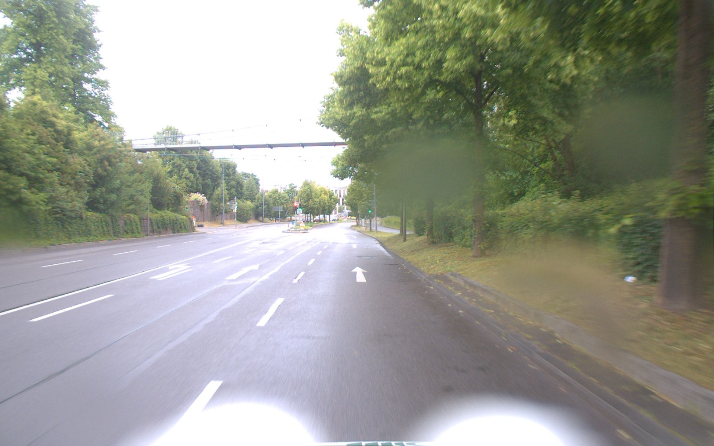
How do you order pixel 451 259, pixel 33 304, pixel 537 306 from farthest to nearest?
pixel 451 259
pixel 33 304
pixel 537 306

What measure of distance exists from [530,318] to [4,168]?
74.4ft

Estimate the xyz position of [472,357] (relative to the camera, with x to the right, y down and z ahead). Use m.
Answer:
(1.26, 1.52, 6.94)

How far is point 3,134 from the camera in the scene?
922 inches

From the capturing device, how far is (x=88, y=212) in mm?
30116

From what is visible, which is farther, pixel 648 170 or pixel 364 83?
pixel 648 170

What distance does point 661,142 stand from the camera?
20834mm

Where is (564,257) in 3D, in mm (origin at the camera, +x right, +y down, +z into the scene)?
(4105, 747, 12227)

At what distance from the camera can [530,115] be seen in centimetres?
1567

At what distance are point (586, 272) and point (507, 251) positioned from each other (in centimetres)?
530

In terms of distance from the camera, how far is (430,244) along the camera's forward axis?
26.3 metres

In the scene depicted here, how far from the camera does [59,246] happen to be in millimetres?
26663

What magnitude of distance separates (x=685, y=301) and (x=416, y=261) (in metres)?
13.9

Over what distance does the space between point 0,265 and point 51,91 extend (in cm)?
2790

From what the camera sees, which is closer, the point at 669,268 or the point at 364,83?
the point at 669,268

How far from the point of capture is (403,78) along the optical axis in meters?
14.8

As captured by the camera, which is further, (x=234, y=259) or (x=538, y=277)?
(x=234, y=259)

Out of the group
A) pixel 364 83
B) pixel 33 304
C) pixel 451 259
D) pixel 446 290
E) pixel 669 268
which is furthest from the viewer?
pixel 451 259

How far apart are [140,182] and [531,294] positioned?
3550 centimetres

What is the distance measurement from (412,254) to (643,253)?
1615 cm

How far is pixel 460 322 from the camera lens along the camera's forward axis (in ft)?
30.3

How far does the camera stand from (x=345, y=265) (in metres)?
21.3

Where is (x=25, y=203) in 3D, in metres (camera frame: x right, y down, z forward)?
(-13.77, -0.61, 24.48)
